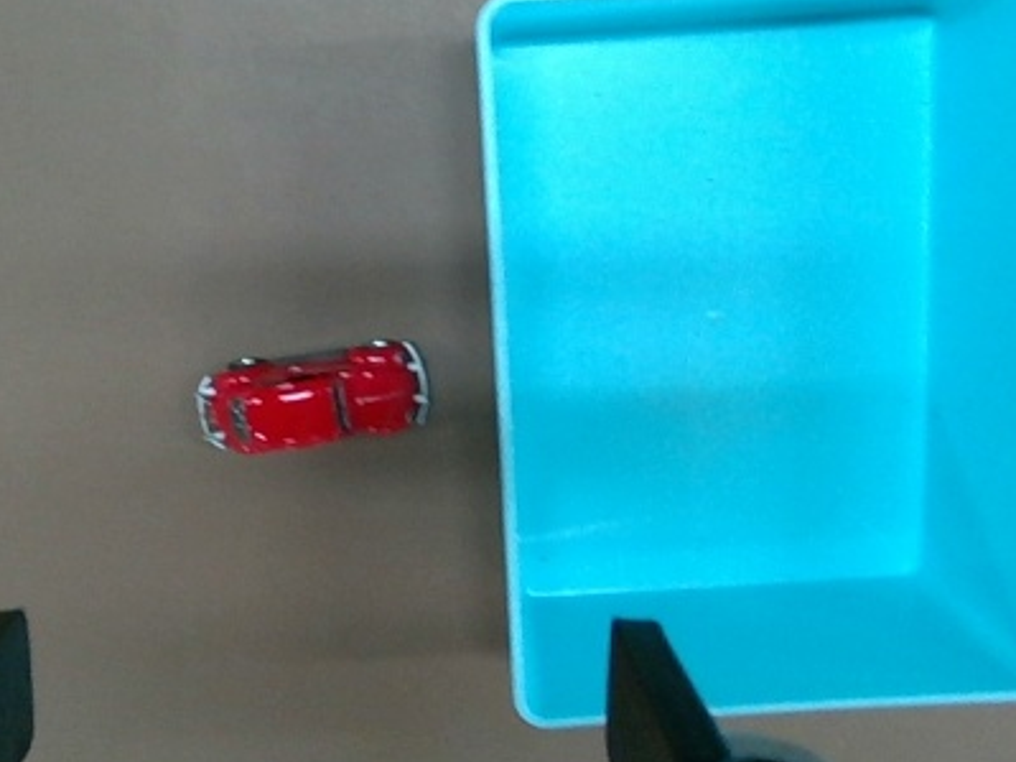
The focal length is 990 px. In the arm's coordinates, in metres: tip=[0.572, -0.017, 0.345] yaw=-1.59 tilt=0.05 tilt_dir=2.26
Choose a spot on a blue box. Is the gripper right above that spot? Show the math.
Blue box: pixel (785, 197)
Where the gripper would land: (390, 299)
Offset right in the image: about 0.200 m
Offset up in the image: about 0.050 m
Image right, in the arm's axes = (cos(yaw), sin(yaw)) = (cos(-1.59), sin(-1.59)) = (-0.019, -1.000)
Image up, in the arm's axes = (-sin(yaw), cos(yaw)) = (1.000, -0.019)
Move = offset right * image right + offset up * image up = 0.200 * (-0.019, -1.000) + 0.050 * (1.000, -0.019) = (0.046, -0.201) m
Target = tip + move = (0.572, -0.017) + (0.046, -0.201) = (0.618, -0.218) m
Length of the move = sqrt(0.046^2 + (-0.201)^2) = 0.206 m
Lined up (within 0.02 m)? 0.206 >= 0.02, so no
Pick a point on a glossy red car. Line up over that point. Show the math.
Glossy red car: pixel (261, 406)
Where the gripper would land: (390, 299)
Offset right in the image: about -0.062 m
Offset up in the image: about -0.045 m
Image right, in the arm's axes = (cos(yaw), sin(yaw)) = (cos(-1.59), sin(-1.59)) = (-0.019, -1.000)
Image up, in the arm's axes = (-sin(yaw), cos(yaw)) = (1.000, -0.019)
Move = offset right * image right + offset up * image up = -0.062 * (-0.019, -1.000) + (-0.045) * (1.000, -0.019) = (-0.044, 0.063) m
Target = tip + move = (0.572, -0.017) + (-0.044, 0.063) = (0.528, 0.046) m
Length of the move = sqrt((-0.044)^2 + 0.063^2) = 0.077 m
Lined up already (within 0.02 m)? 0.077 >= 0.02, so no
